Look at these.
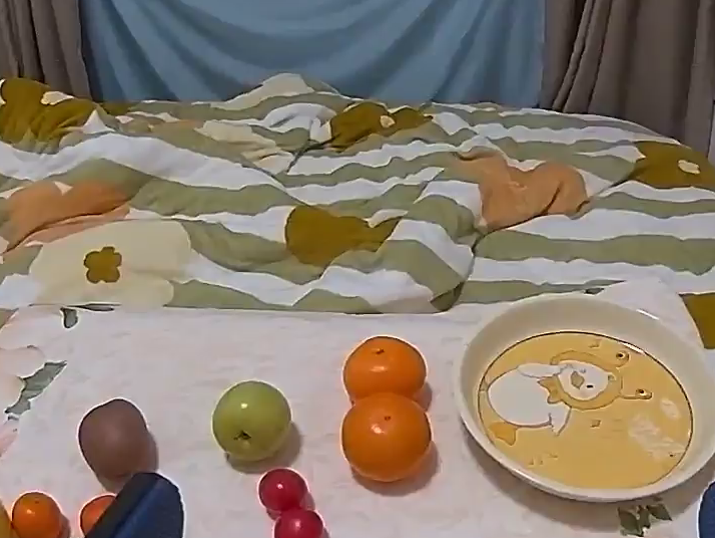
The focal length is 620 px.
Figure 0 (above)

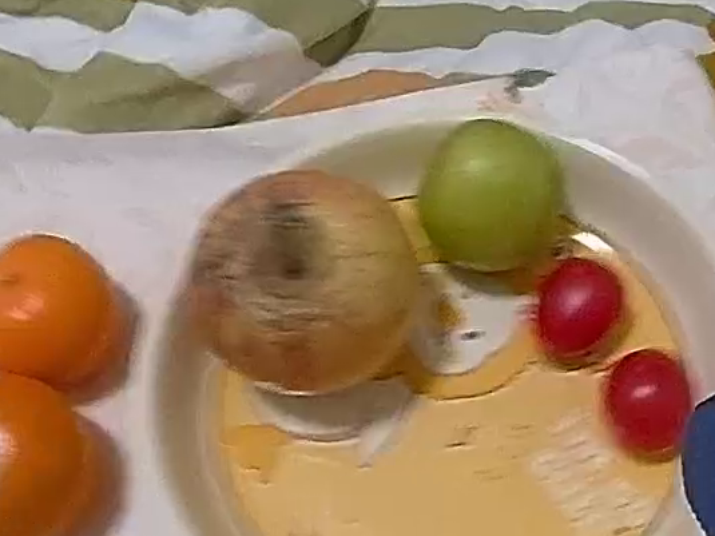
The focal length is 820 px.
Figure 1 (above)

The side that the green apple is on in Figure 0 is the left.
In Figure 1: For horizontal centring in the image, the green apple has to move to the left.
